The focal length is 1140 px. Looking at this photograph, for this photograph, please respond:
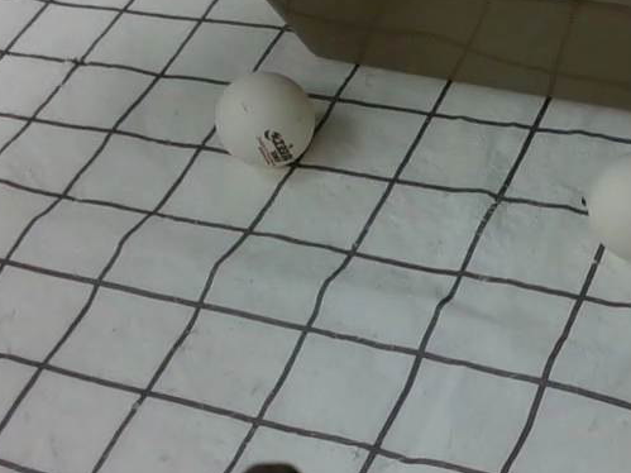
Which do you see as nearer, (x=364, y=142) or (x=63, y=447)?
(x=63, y=447)

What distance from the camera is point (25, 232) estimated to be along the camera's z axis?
0.52 m

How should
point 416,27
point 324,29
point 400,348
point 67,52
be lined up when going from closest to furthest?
point 400,348, point 416,27, point 324,29, point 67,52

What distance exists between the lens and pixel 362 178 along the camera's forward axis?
0.48 metres

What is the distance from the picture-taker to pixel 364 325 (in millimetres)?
426

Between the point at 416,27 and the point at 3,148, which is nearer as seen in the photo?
the point at 416,27

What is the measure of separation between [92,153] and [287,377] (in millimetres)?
174

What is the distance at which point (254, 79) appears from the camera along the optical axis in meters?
0.48

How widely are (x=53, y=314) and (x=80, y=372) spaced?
0.04 m

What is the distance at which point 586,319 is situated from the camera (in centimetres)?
39.4

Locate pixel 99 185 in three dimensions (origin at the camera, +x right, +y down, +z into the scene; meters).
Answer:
(-0.093, -0.022, 0.526)

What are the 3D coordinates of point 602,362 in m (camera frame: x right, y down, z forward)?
(0.097, 0.043, 0.381)

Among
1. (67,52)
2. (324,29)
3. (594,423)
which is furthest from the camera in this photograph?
(67,52)

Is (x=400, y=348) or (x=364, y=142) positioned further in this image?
(x=364, y=142)

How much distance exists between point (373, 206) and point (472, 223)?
0.04 m

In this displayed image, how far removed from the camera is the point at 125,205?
0.51 metres

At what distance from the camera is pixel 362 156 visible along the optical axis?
0.49 meters

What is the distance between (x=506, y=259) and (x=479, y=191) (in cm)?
3.9

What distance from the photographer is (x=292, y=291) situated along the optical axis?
0.45 m

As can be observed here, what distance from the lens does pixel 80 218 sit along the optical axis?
1.690 ft

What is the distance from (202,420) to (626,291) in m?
0.16

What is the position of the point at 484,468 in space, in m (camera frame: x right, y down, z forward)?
(0.054, 0.076, 0.369)

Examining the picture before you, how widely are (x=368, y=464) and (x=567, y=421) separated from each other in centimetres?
6.8
